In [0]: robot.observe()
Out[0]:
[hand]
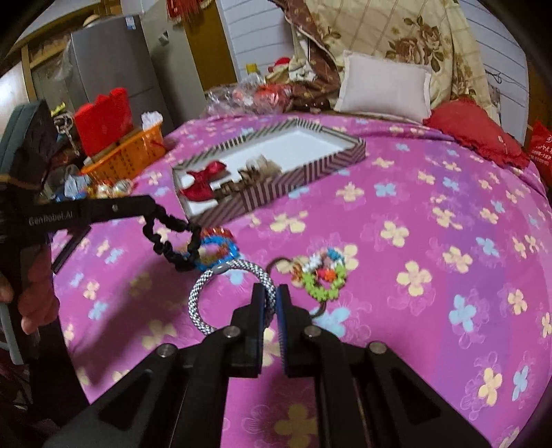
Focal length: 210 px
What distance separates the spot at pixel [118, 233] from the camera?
0.348 m
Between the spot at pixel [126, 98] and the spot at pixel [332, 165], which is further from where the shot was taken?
the spot at pixel [126, 98]
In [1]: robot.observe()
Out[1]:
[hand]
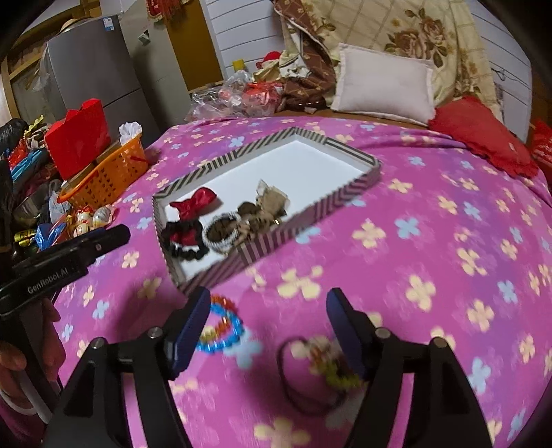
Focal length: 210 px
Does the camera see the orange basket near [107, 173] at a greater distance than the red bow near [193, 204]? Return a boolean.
true
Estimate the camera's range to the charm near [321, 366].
0.153 m
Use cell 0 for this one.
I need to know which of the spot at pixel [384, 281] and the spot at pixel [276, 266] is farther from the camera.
the spot at pixel [276, 266]
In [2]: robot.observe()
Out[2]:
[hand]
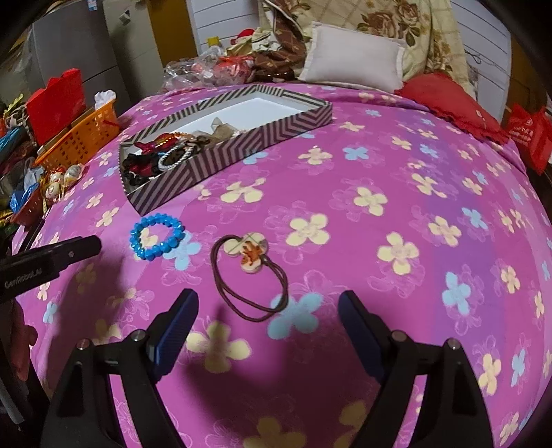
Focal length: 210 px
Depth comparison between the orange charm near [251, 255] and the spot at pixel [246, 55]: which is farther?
the spot at pixel [246, 55]
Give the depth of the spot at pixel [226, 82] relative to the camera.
0.680 m
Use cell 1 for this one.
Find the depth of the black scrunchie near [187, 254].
0.256 m
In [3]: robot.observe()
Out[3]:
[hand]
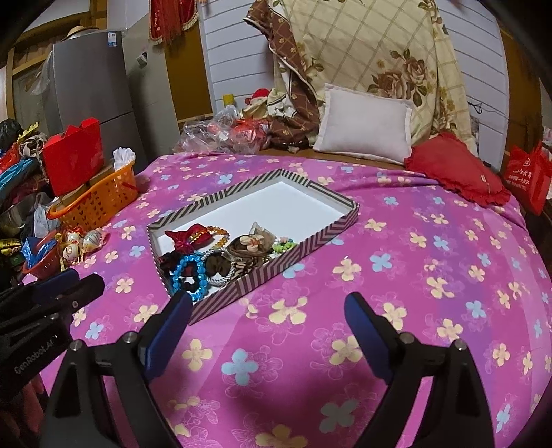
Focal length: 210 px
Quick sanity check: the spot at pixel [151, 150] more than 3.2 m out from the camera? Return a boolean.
false
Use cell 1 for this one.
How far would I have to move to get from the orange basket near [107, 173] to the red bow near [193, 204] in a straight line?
0.368 m
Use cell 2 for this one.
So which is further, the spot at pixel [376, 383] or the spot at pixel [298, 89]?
the spot at pixel [298, 89]
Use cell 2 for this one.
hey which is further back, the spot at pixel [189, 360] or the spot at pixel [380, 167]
the spot at pixel [380, 167]
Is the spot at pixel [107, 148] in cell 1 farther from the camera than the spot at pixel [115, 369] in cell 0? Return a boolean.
true
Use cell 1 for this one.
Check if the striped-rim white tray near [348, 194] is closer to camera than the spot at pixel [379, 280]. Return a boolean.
false
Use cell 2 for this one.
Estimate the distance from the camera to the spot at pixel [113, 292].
0.161 m
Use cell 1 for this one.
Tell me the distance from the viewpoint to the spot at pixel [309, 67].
0.646 m
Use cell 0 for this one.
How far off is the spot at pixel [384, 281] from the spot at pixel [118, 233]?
0.447 m
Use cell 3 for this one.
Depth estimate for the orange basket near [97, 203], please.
0.443 m
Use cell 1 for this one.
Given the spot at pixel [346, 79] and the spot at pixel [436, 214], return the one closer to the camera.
the spot at pixel [436, 214]
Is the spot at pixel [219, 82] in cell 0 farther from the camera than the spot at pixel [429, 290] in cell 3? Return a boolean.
true
